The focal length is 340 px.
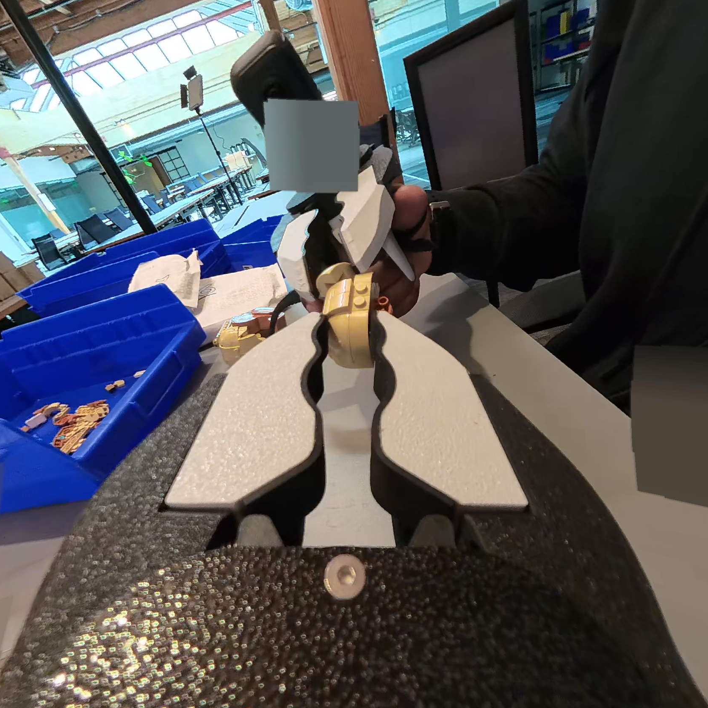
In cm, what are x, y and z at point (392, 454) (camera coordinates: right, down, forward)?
(0.8, 2.1, 7.2)

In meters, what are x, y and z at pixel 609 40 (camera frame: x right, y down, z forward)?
(0.188, -0.233, 0.247)

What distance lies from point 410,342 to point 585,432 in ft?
0.520

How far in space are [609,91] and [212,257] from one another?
0.629 meters

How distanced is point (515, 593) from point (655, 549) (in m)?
0.156

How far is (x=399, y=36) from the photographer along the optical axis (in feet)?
14.255

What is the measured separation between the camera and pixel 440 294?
382 millimetres

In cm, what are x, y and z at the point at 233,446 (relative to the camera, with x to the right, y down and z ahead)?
(-2.6, 2.0, 7.3)

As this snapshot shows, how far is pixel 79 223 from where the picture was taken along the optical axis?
12.417 ft

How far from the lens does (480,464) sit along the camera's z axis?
7.1 centimetres

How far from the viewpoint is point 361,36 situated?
4.204 ft

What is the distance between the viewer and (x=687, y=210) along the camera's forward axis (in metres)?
0.195

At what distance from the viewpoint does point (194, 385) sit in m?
0.381

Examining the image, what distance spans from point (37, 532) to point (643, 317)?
476 millimetres

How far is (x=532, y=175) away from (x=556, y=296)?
0.166 meters

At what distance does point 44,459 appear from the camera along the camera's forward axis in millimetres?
235

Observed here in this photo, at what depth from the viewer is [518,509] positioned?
0.208ft
